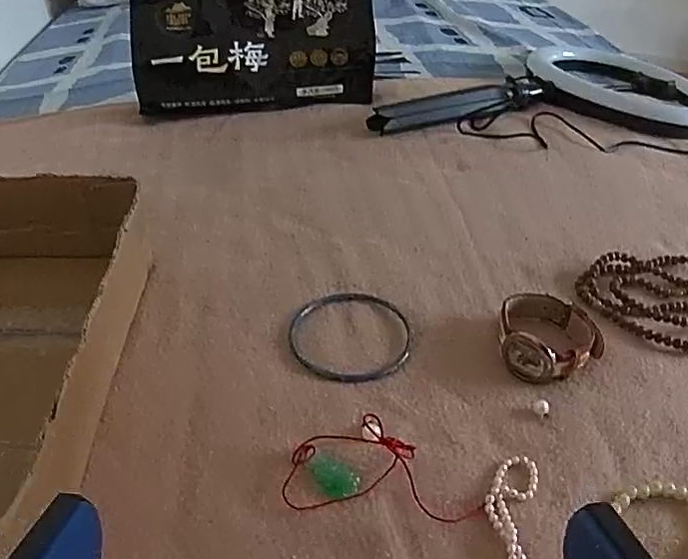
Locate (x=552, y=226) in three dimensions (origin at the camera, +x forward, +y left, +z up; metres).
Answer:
(0.443, -0.156, 0.042)

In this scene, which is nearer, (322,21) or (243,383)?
(243,383)

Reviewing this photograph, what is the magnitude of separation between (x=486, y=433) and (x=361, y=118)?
372 millimetres

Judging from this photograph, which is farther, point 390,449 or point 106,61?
point 106,61

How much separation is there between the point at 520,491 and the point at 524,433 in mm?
35

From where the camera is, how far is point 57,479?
8.93 inches

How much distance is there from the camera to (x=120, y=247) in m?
0.311

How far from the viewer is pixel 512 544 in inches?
9.61

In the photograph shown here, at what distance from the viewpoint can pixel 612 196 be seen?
48.7 cm

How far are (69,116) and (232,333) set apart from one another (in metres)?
0.385

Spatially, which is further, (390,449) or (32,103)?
(32,103)

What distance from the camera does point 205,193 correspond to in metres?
0.469

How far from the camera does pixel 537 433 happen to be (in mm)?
296

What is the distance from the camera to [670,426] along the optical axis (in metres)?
0.297

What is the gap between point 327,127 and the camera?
0.564 meters

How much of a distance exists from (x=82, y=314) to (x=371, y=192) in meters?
0.235

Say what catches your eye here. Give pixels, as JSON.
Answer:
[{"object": "red cord pendant", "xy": [340, 475]}]

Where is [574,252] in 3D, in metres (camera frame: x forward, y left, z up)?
(0.419, -0.164, 0.022)
